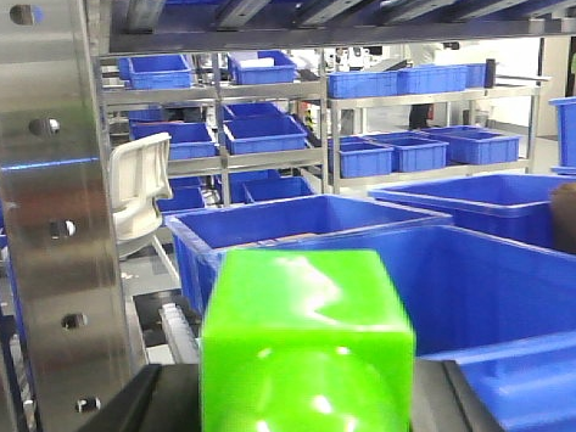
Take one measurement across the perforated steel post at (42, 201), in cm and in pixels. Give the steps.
Physical size: about 5.1 cm
Edge pixels: (2, 208), (107, 191)
Apparent size = sqrt((107 - 2)^2 + (208 - 191)^2) = 106 px
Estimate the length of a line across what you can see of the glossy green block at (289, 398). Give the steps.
Physical size: about 3.0 cm
Edge pixels: (200, 398), (410, 398)
Apparent size = 410 - 200 = 210 px
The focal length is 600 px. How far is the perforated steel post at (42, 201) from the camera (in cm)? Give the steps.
Distance = focal length * physical size / apparent size = 600 * 5.1 / 106 = 28.9 cm
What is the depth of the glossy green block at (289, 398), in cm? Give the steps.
Distance = focal length * physical size / apparent size = 600 * 3.0 / 210 = 8.6 cm
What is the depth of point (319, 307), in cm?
9.0
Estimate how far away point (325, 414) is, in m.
0.08
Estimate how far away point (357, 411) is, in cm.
7.9
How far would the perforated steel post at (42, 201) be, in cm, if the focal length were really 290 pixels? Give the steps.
Distance = focal length * physical size / apparent size = 290 * 5.1 / 106 = 14.0 cm
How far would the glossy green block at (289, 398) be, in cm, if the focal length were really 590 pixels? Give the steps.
Distance = focal length * physical size / apparent size = 590 * 3.0 / 210 = 8.4 cm
